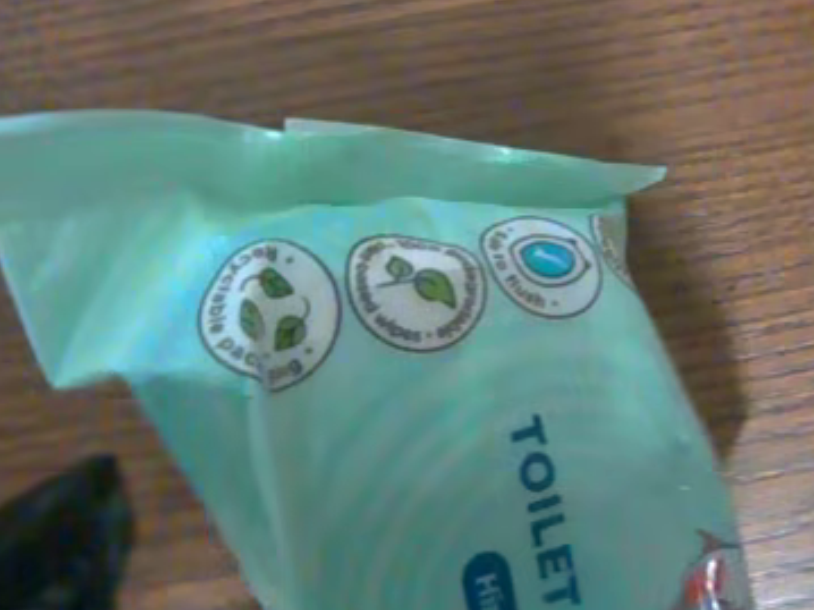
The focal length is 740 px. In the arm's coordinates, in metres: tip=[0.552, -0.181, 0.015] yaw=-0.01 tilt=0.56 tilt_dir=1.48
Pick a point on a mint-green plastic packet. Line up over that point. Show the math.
Mint-green plastic packet: at (461, 434)
Spot straight below the gripper: (486, 494)
Error right in the picture ≈ -0.003 m
Error up in the picture ≈ 0.012 m
Picture right, in the arm's axes = (cos(yaw), sin(yaw)) = (cos(-0.01), sin(-0.01)) = (1.000, -0.010)
Picture up, in the arm's axes = (-sin(yaw), cos(yaw)) = (0.010, 1.000)
Move = error right × picture right + error up × picture up = -0.003 × (1.000, -0.010) + 0.012 × (0.010, 1.000) = (-0.003, 0.012) m
New position = tip + move = (0.552, -0.181) + (-0.003, 0.012) = (0.549, -0.169) m
Length of the move = √((-0.003)² + 0.012²) = 0.012 m
Already lined up (within 0.02 m)? 0.012 < 0.02, so yes
